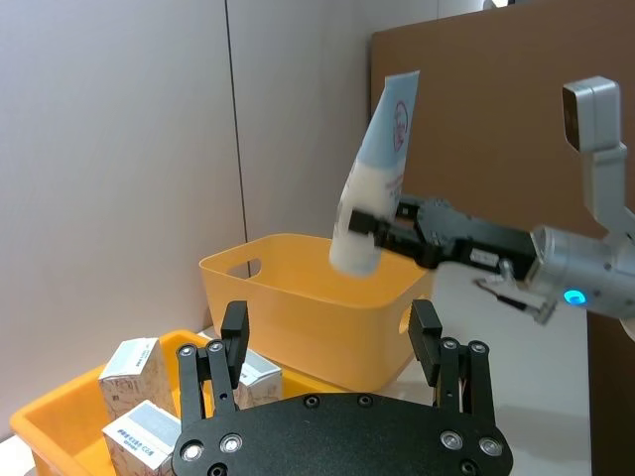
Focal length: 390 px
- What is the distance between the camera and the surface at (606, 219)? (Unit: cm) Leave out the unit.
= 27.9
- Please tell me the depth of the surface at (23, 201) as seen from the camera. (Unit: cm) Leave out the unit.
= 38.6
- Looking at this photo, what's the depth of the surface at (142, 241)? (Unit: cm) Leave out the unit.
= 50.3
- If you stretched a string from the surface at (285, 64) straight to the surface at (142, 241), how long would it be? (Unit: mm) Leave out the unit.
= 402
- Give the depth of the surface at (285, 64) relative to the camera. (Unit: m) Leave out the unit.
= 0.690
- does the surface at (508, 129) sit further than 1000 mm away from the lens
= No.
